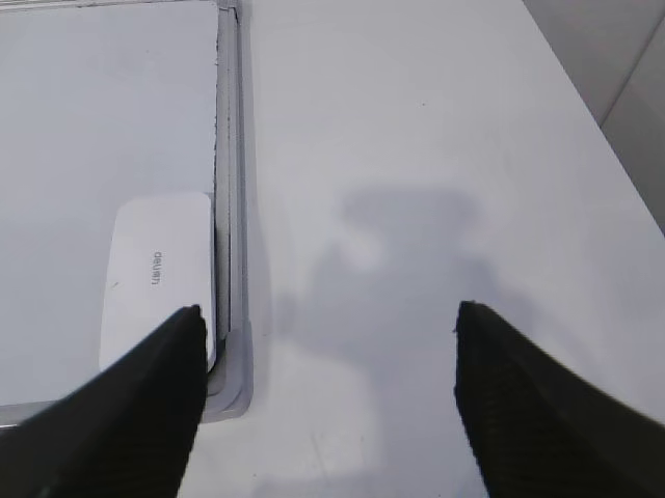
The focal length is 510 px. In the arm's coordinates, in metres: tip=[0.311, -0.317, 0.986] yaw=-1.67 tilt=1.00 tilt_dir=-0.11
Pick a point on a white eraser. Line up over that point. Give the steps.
White eraser: at (162, 244)
Spot straight below the gripper: (317, 466)
Error right in the picture ≈ -0.098 m
Error up in the picture ≈ 0.125 m
Picture right, in the arm's axes = (cos(yaw), sin(yaw)) = (cos(-1.67), sin(-1.67)) = (-0.099, -0.995)
Picture up, in the arm's axes = (-sin(yaw), cos(yaw)) = (0.995, -0.099)
Move = error right * picture right + error up * picture up = -0.098 * (-0.099, -0.995) + 0.125 * (0.995, -0.099) = (0.134, 0.085) m
New position = tip + move = (0.311, -0.317) + (0.134, 0.085) = (0.445, -0.232) m
Distance to move = sqrt(0.134^2 + 0.085^2) = 0.159 m
Lined up already (within 0.02 m)? 0.159 >= 0.02, so no
